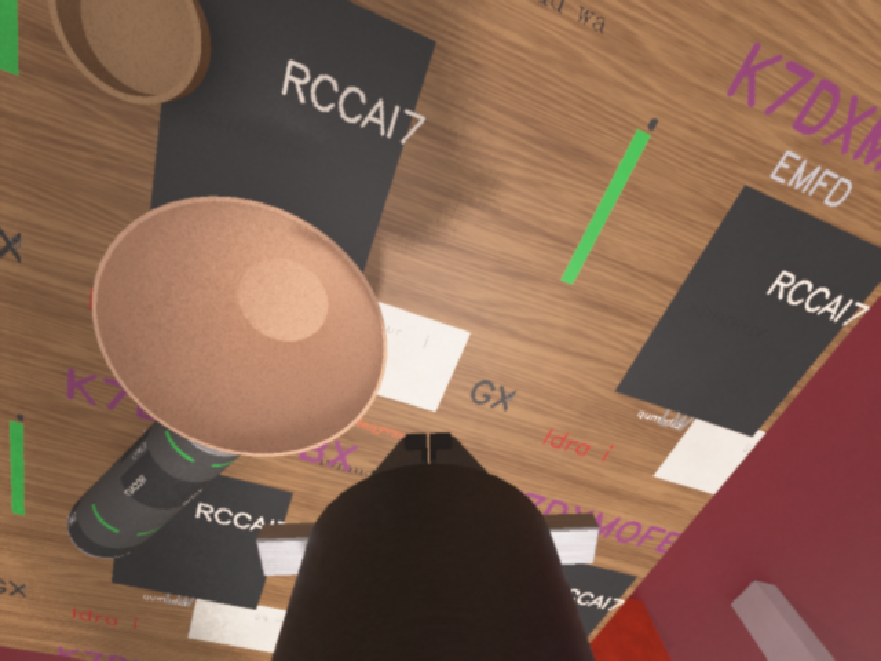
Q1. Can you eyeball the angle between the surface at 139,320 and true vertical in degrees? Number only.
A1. 29

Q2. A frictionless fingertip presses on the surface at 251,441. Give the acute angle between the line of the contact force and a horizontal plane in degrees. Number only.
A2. 18

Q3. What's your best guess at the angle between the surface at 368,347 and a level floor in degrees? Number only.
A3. 60

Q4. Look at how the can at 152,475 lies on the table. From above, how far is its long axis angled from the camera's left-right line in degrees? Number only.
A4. 43

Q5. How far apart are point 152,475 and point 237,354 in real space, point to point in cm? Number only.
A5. 8.8

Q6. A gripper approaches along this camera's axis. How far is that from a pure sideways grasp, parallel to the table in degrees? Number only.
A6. 66

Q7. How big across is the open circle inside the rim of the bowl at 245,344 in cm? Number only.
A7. 13.5

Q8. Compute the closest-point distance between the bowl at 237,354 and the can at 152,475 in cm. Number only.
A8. 1.5

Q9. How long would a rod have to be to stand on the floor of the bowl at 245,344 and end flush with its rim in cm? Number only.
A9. 6.1

